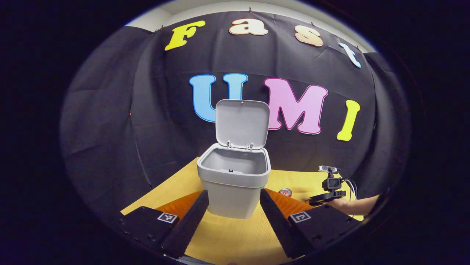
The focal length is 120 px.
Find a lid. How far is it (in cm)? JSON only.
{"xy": [242, 115], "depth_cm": 41.4}
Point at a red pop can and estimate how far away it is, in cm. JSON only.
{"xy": [284, 190], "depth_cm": 42.8}
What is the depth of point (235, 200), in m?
0.323
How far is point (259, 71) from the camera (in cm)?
49.7
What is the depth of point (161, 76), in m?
0.572
